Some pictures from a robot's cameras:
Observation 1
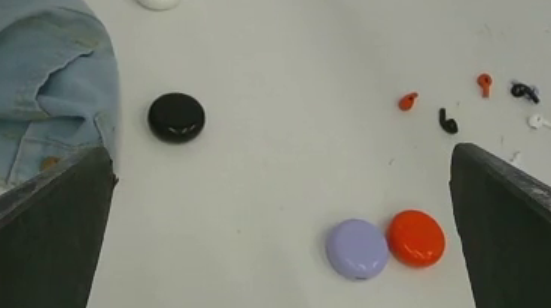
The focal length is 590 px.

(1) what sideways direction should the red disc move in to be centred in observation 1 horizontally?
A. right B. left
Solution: B.
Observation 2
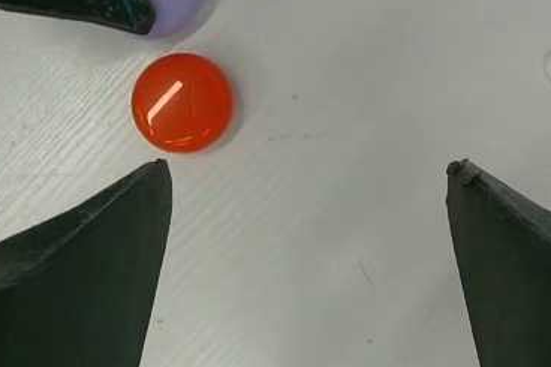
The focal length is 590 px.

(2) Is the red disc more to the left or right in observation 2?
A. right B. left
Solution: B.
